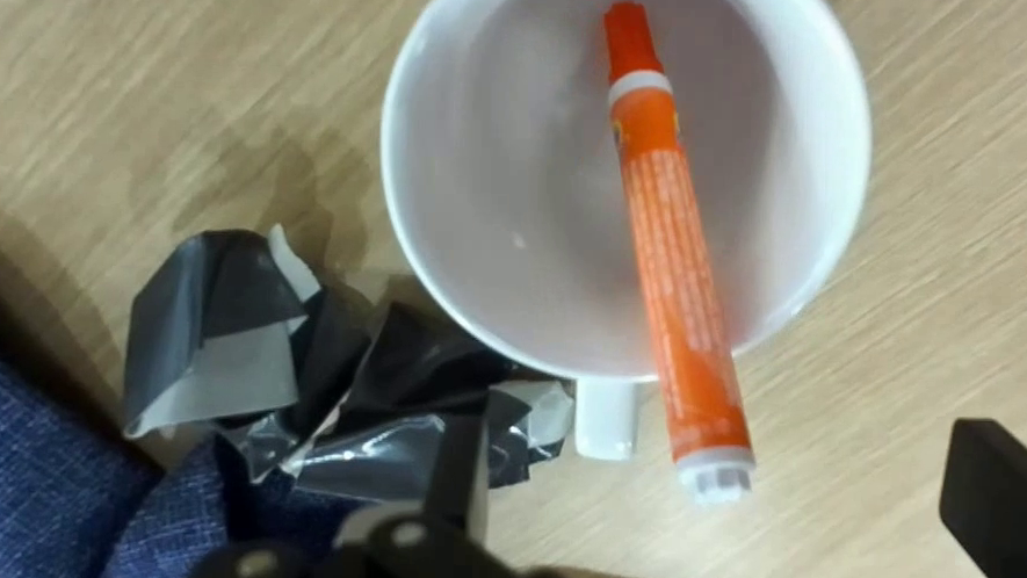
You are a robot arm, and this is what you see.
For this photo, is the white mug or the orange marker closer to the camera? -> The orange marker.
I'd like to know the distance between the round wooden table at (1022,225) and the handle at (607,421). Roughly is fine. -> About 0.15 m.
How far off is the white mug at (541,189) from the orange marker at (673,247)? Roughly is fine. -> About 0.05 m.
